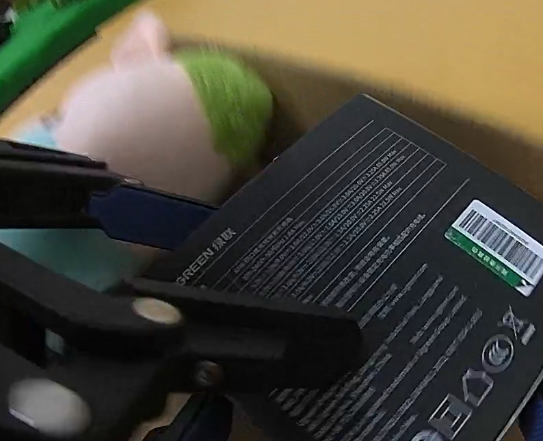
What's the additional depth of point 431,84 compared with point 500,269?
roughly 15.9 cm
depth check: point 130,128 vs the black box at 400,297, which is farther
point 130,128
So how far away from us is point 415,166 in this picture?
roughly 12.1 cm
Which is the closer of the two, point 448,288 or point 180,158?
point 448,288
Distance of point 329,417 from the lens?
roughly 9.0 cm
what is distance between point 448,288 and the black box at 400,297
roughly 1.3 cm
